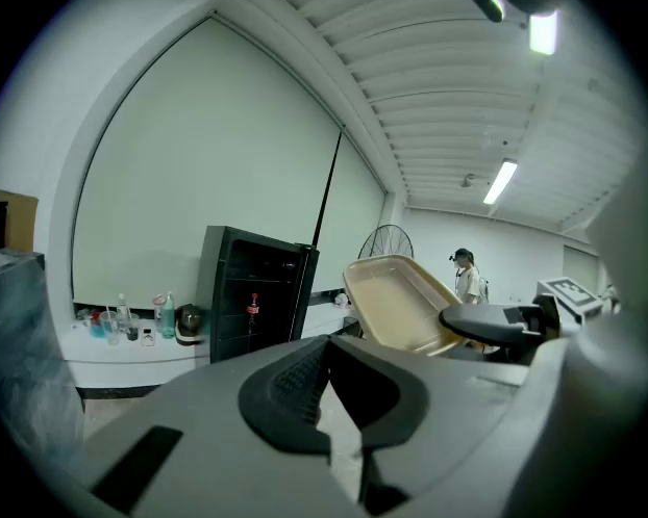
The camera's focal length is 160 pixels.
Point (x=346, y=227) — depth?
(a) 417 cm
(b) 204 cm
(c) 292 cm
(b)
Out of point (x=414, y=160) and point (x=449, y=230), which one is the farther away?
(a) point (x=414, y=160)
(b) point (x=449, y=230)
(b)
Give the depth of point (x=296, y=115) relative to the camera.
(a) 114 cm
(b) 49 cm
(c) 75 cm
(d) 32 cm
(a)
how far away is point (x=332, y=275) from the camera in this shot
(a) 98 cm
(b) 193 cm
(b)
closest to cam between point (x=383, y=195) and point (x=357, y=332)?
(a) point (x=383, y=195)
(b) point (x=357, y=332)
(b)
